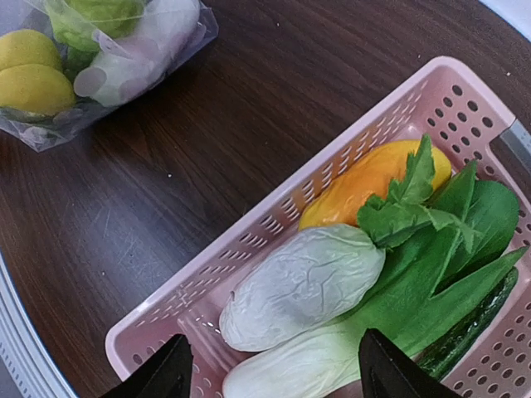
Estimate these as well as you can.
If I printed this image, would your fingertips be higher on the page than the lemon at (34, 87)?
No.
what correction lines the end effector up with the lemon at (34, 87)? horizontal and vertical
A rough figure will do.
16 centimetres to the left and 10 centimetres up.
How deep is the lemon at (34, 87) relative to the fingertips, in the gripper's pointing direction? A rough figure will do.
9 centimetres.
